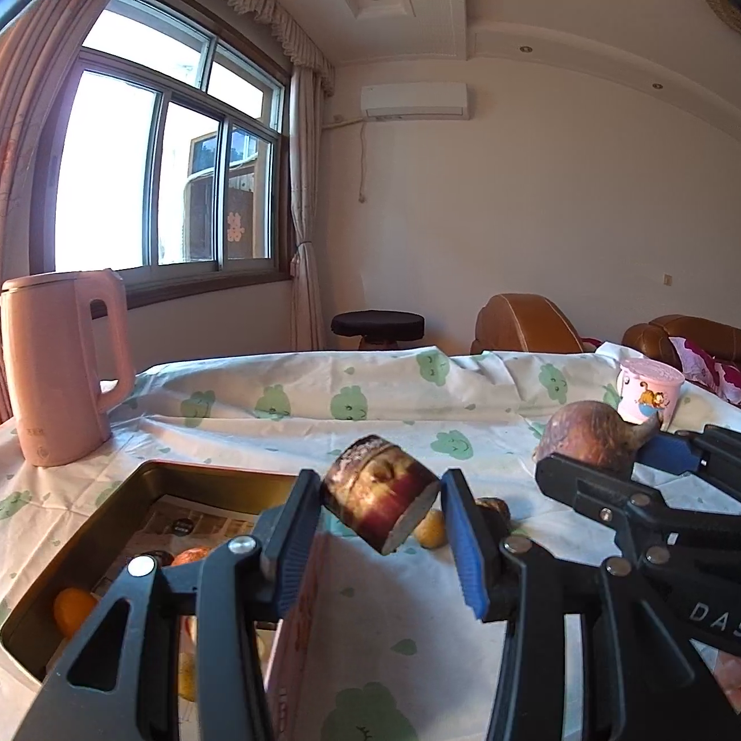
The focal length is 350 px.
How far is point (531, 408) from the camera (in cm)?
43.2
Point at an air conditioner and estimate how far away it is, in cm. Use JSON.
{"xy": [416, 101], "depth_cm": 186.3}
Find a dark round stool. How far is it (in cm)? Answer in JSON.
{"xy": [377, 326], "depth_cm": 204.1}
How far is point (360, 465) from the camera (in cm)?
10.8
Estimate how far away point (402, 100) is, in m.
1.874
